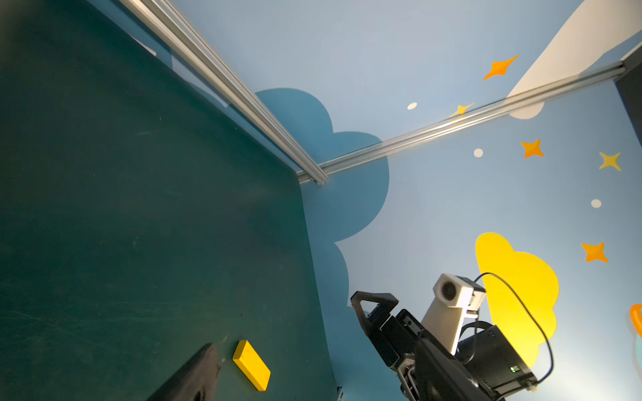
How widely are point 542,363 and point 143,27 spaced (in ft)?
3.28

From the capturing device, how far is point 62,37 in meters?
0.22

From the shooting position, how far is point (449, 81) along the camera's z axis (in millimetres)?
497

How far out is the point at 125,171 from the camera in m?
0.25

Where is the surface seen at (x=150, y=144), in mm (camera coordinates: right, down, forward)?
(-211, -80, 284)

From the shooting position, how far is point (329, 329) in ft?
2.36

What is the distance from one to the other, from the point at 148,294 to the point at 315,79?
40.9 cm

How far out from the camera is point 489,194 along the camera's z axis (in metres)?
0.62

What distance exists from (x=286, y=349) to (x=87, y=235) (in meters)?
0.40

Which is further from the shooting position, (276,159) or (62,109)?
(276,159)

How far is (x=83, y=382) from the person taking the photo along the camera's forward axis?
0.18 m

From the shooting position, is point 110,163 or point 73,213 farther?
point 110,163

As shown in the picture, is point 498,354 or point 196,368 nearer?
point 196,368

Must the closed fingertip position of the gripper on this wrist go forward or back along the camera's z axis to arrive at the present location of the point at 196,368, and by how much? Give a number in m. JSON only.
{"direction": "back", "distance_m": 0.020}

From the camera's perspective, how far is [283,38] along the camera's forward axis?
345 mm

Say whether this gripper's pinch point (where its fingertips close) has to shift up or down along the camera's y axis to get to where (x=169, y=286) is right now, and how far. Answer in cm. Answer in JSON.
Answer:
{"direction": "down", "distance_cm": 3.4}

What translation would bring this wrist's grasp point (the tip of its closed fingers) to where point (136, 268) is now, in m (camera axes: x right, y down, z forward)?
(-0.194, 0.007, 0.145)

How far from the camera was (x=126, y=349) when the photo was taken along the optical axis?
217 mm

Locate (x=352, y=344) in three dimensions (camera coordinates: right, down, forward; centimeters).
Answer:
(11.0, 38.4, 69.5)

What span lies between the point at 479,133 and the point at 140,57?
0.78m

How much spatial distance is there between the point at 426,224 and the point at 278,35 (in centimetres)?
57.5

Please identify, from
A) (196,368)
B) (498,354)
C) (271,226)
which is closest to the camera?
(196,368)

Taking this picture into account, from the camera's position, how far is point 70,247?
7.66 inches

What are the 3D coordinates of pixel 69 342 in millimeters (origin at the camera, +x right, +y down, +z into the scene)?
(-203, 100, 182)

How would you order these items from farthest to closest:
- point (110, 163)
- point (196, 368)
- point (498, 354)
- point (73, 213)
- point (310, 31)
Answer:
point (310, 31)
point (498, 354)
point (110, 163)
point (73, 213)
point (196, 368)

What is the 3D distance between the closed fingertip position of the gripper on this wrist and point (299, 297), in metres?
0.51

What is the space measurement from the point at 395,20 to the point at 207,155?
0.36m
